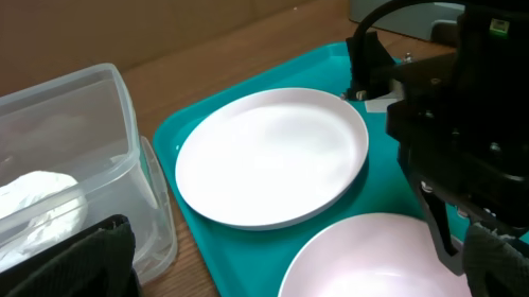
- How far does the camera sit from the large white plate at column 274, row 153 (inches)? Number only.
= 13.7
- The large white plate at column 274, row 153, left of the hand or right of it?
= left
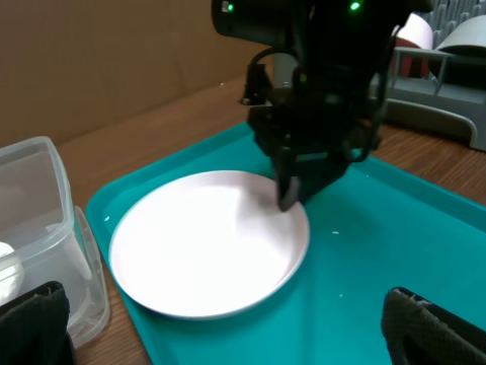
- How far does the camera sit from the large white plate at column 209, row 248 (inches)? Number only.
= 12.5
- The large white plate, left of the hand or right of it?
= left
